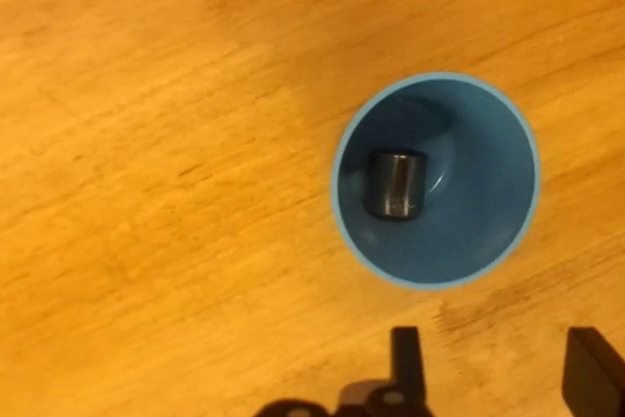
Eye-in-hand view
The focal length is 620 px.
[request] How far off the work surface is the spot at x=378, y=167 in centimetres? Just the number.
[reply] 2.7
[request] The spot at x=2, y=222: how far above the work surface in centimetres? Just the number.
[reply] 0.0
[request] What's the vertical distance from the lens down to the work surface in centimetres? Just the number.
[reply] 29.6
